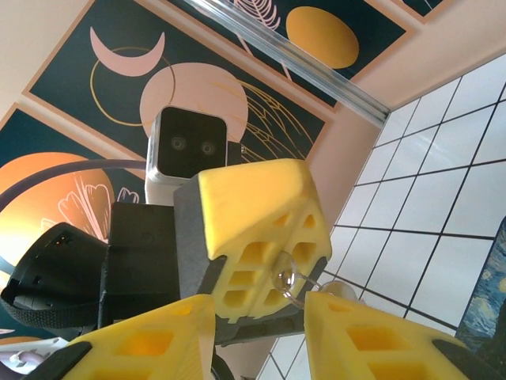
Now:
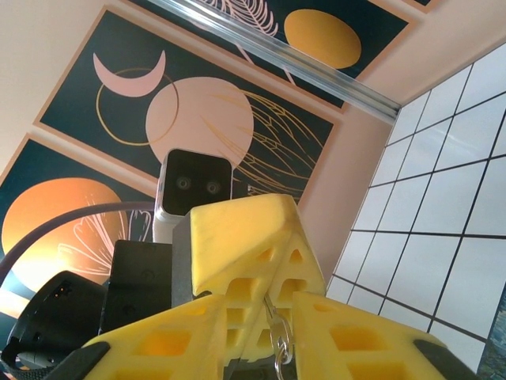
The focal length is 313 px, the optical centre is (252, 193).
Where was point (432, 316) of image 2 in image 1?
[408, 306]
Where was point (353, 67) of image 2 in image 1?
[349, 69]
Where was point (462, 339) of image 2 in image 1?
[434, 326]
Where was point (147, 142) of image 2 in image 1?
[140, 123]
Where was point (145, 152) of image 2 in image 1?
[137, 133]
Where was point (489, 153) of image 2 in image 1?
[471, 161]
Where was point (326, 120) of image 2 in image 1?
[318, 118]
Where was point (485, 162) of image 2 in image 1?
[466, 169]
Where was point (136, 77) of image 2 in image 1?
[133, 56]
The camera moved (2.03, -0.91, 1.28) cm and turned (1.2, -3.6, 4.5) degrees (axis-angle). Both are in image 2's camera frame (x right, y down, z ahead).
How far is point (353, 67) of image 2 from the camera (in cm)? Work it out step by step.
In image 1: (349, 69)
Lens distortion: small
Corrected for the turn = (349, 69) rotated by (-1.2, 3.6, -4.5) degrees = (360, 66)
Disparity in x = 360 - 353 = 7 px, too small to triangulate
Depth by eye ≈ 70.6 cm
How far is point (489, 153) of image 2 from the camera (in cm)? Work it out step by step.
In image 1: (471, 161)
Lens distortion: small
Corrected for the turn = (471, 161) rotated by (-1.2, 3.6, -4.5) degrees = (498, 148)
Disparity in x = 498 - 489 = 9 px, too small to triangulate
Depth by eye ≈ 37.5 cm
